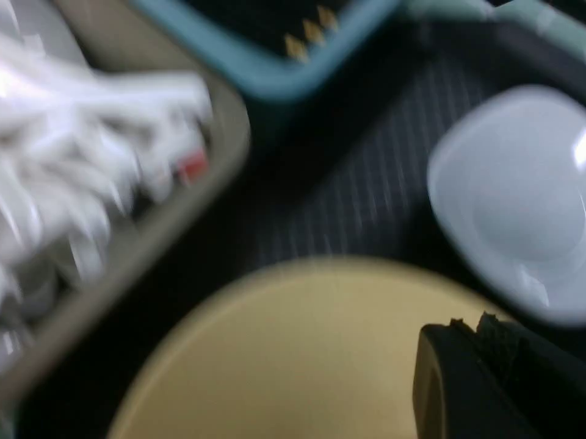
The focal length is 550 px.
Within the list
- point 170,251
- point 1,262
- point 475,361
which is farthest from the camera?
point 170,251

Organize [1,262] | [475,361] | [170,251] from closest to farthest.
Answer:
1. [475,361]
2. [1,262]
3. [170,251]

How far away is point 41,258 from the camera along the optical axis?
0.290 metres

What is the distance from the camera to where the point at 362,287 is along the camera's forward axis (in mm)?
286

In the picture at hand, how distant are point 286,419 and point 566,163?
0.249 metres

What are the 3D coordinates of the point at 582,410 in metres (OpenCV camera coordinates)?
(0.045, 0.030, 0.089)

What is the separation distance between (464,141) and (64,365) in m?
0.292

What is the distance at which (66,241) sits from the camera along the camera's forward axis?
0.293 meters

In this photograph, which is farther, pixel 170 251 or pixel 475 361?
pixel 170 251

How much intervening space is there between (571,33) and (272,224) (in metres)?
0.276

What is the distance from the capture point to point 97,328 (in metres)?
0.333

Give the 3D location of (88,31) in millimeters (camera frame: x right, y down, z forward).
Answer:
(-134, -124, 357)

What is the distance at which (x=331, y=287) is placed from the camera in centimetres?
28.3

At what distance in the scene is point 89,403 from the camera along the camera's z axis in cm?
31.7

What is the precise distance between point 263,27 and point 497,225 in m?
0.228

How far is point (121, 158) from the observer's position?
301 millimetres

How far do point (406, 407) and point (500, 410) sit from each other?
23.0cm

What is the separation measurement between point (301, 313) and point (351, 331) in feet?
0.100

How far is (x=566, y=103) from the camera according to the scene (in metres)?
0.380

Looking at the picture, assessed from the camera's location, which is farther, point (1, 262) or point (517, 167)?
point (517, 167)

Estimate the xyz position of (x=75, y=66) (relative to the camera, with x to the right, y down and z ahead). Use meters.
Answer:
(-0.140, -0.099, 0.350)

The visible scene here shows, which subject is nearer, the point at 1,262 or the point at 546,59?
the point at 1,262

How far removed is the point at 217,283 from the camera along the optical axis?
0.350 meters
